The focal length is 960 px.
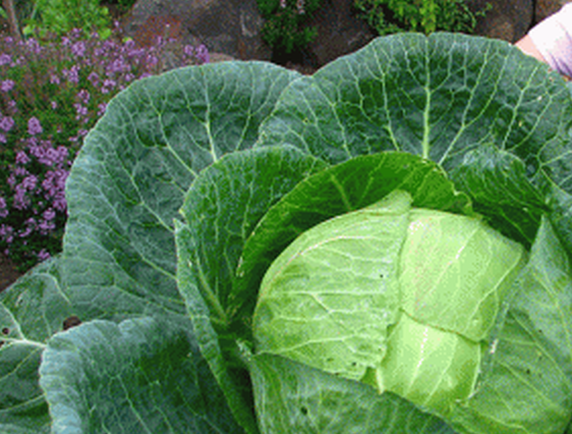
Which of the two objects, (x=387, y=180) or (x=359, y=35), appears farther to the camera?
(x=359, y=35)

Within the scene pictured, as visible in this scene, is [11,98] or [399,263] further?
[11,98]

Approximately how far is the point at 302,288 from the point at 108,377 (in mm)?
325

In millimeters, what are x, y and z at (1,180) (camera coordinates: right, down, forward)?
(-1021, -123, 3704)

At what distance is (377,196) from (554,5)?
5.21m

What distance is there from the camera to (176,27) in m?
5.72

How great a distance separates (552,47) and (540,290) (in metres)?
2.51

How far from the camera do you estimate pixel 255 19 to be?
6.67m

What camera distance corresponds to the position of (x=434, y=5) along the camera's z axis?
629 centimetres

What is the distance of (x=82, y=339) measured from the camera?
1.48 m

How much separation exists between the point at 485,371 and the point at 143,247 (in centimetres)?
75

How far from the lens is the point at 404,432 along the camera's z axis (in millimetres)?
1332

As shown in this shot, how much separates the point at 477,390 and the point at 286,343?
326mm

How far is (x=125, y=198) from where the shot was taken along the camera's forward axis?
73.4 inches

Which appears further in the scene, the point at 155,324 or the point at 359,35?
the point at 359,35

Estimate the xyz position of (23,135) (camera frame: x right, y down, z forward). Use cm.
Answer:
(-96, -29, 378)

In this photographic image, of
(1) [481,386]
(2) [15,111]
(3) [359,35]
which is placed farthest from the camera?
(3) [359,35]

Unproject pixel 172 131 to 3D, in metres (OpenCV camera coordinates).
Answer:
(-0.22, -0.16, 1.94)

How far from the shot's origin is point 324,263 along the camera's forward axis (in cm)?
154

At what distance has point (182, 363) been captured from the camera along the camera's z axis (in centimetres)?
167

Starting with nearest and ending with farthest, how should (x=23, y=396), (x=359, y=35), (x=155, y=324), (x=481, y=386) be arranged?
1. (x=481, y=386)
2. (x=155, y=324)
3. (x=23, y=396)
4. (x=359, y=35)

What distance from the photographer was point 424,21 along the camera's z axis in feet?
20.9

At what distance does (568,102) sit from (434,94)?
10.1 inches
